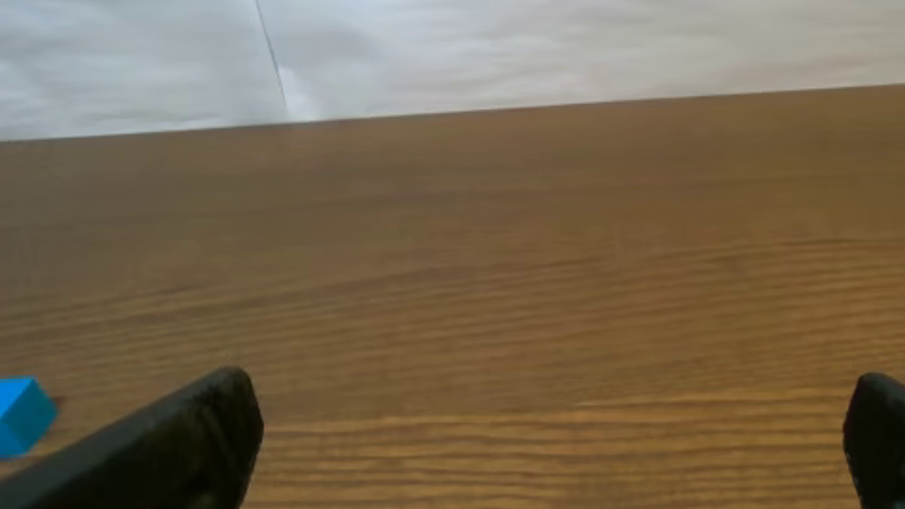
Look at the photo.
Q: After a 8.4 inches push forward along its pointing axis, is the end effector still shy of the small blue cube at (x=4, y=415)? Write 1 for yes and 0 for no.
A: 0
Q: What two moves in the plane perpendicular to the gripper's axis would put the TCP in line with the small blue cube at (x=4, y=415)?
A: left: 26.1 centimeters, down: 14.9 centimeters
